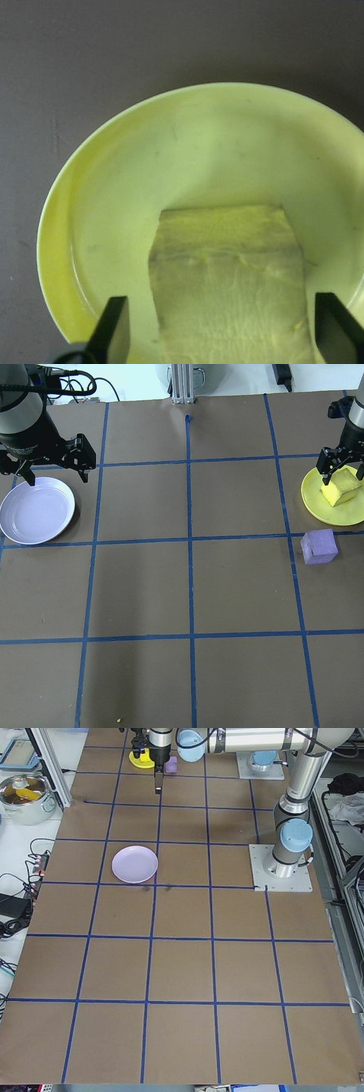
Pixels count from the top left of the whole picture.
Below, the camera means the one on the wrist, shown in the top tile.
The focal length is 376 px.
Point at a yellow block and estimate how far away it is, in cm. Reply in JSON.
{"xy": [226, 291], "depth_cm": 14.1}
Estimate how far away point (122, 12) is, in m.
0.17
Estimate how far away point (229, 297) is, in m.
0.14
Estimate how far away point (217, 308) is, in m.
0.14
